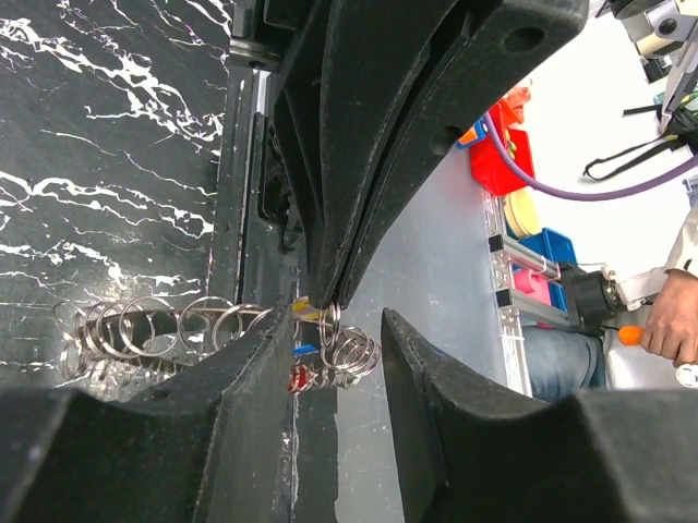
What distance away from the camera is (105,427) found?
1.52 inches

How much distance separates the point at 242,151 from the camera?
1.508 feet

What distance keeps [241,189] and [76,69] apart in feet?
0.566

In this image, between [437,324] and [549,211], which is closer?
[437,324]

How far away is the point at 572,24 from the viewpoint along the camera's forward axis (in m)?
0.083

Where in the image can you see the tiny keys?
[296, 378]

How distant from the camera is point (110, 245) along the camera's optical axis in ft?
1.113

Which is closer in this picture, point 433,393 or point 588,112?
point 433,393

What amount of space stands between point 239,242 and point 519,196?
77.45 inches

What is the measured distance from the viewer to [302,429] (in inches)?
16.25

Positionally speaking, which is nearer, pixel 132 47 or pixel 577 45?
pixel 132 47

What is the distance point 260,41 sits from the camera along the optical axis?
145 mm

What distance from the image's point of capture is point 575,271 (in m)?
0.969

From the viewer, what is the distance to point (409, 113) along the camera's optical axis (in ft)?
0.354

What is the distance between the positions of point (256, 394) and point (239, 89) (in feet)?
1.524

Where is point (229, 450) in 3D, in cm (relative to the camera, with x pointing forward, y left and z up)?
(6.8, 1.8, -3.0)

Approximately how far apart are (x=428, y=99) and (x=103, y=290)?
308 millimetres

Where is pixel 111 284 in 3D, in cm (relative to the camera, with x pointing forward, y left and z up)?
(33.2, 17.9, -1.6)
